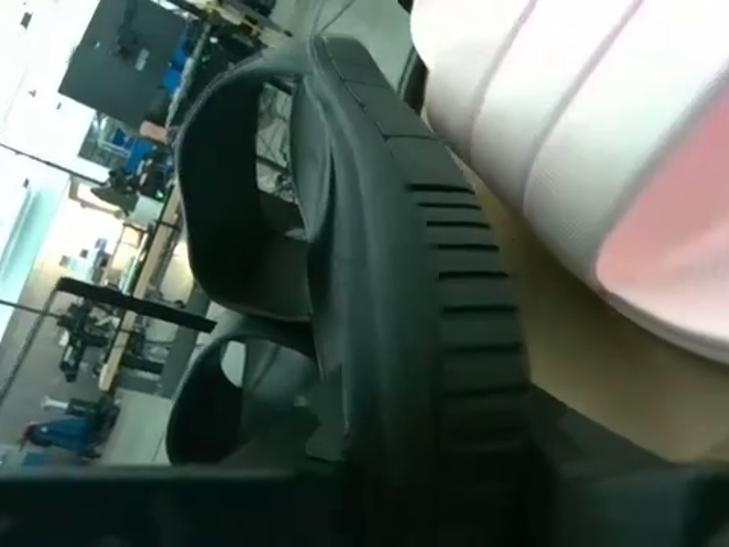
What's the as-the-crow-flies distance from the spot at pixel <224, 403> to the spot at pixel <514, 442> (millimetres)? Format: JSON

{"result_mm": 158}

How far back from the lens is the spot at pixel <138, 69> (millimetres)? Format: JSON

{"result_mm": 2614}

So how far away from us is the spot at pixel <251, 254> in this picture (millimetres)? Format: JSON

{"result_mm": 187}

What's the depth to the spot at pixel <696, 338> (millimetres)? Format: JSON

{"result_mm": 120}

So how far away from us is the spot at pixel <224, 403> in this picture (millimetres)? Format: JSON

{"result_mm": 200}

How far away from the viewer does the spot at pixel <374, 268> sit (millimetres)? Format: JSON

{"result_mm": 72}

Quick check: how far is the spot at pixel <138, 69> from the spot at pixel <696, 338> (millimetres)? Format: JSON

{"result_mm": 3009}

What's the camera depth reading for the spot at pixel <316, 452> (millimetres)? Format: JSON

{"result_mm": 60}

